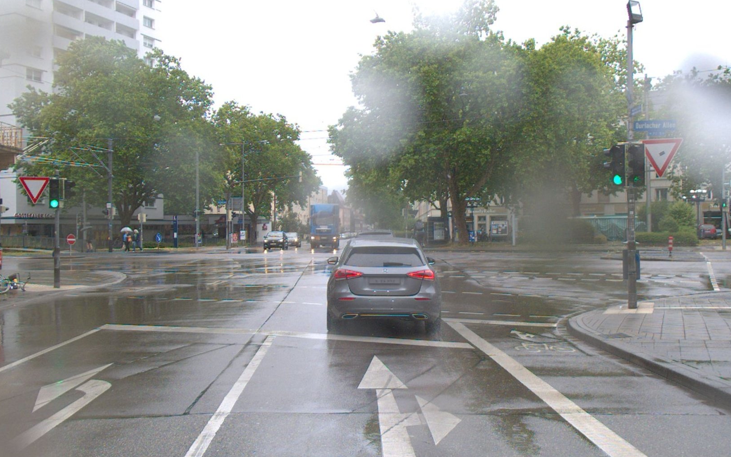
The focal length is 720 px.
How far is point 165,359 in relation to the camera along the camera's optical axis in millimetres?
8862

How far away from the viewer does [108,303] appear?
5316 centimetres

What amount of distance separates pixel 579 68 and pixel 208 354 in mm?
51675

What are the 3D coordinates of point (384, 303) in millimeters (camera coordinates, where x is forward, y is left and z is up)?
(10410, -272, -1024)

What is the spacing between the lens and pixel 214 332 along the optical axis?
11391mm

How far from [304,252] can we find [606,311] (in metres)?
6.64

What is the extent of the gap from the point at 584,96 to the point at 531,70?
18.1ft

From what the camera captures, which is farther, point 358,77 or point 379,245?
point 358,77

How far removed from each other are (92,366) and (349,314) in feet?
11.5

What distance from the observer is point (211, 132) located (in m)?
79.4

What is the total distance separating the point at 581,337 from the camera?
10431mm

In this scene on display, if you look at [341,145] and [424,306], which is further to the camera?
[341,145]

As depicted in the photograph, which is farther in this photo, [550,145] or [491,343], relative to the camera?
[550,145]

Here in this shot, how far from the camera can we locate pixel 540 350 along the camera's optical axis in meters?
9.58

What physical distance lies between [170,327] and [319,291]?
10.5 ft

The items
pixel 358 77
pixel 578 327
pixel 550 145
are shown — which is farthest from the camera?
pixel 358 77

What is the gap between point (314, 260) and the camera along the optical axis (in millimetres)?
10483

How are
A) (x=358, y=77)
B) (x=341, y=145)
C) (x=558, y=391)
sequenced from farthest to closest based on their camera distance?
(x=358, y=77)
(x=341, y=145)
(x=558, y=391)

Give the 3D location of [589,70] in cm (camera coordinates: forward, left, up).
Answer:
(5562, -1718, 1156)

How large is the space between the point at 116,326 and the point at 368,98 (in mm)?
48928

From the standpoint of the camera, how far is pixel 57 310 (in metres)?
20.9

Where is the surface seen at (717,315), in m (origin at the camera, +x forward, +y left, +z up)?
(12.32, -5.97, -1.40)

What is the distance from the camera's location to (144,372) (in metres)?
8.19
